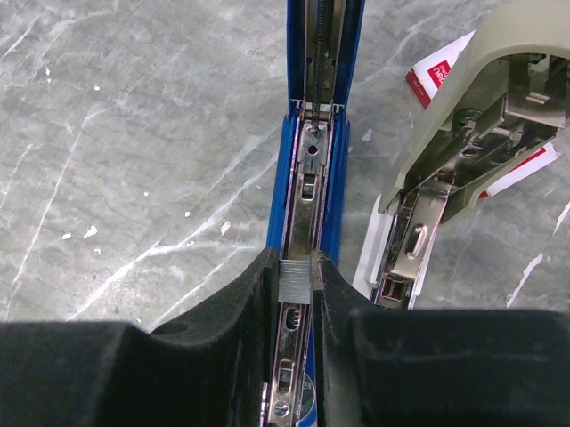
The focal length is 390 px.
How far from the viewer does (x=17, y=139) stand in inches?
7.97

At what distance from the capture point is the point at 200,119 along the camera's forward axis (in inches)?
7.62

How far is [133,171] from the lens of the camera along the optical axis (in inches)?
7.74

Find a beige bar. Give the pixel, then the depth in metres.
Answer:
(496, 98), 0.085 metres

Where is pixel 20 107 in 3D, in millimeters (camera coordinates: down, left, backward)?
(-54, 134, -203)

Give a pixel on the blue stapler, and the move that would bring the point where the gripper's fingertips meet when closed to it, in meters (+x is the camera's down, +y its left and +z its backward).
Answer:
[309,178], offset (-0.033, -0.006, -0.012)

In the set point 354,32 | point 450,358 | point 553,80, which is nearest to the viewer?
point 450,358

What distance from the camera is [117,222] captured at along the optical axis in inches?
7.75

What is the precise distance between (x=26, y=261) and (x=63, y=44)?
0.363ft

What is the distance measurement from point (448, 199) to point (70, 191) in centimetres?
17.8

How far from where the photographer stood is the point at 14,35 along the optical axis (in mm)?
203

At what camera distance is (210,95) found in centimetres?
19.3

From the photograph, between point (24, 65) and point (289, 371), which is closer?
point (289, 371)

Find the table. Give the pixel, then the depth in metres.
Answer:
(60,133), 0.200 metres

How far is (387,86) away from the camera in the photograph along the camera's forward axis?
0.607ft

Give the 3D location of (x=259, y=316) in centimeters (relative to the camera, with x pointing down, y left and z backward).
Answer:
(2.5, 0.6, -9.3)

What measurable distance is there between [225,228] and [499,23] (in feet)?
0.47

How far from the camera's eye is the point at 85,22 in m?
0.20

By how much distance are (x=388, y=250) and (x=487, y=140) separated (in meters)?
0.07
